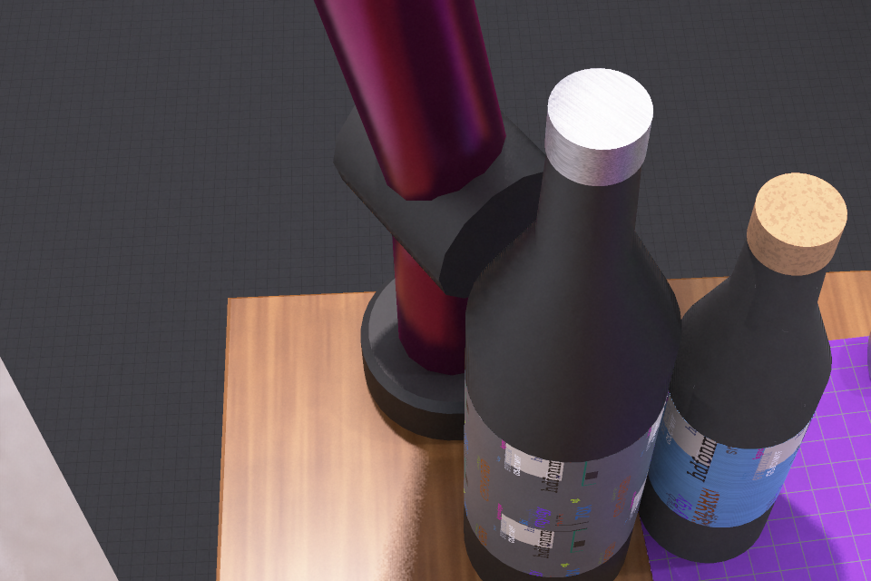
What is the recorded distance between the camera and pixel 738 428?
546 mm

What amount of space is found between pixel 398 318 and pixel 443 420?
0.171ft

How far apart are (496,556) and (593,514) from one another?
70 mm

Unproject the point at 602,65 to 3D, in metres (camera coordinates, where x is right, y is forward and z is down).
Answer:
(0.238, 2.064, -0.320)

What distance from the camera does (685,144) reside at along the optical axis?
198.5 cm

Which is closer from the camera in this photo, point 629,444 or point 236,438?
point 629,444

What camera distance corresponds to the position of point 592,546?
1.937ft

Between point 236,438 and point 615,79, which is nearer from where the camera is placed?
point 615,79

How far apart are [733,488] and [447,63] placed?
0.223 meters

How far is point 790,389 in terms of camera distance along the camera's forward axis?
532mm

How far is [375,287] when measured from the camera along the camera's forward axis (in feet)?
6.121

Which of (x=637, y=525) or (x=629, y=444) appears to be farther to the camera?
(x=637, y=525)

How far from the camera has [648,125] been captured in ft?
1.343

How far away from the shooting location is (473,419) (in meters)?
0.542

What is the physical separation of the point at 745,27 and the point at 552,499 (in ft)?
5.475

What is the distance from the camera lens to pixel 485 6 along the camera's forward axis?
83.79 inches

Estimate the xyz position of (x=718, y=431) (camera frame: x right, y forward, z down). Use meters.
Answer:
(0.108, 0.554, 0.054)
